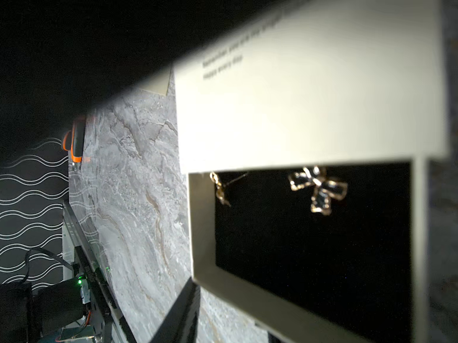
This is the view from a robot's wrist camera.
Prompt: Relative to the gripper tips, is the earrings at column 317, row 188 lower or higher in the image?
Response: higher

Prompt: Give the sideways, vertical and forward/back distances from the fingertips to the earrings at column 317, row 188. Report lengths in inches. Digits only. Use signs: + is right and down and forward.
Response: [1, -2, 0]

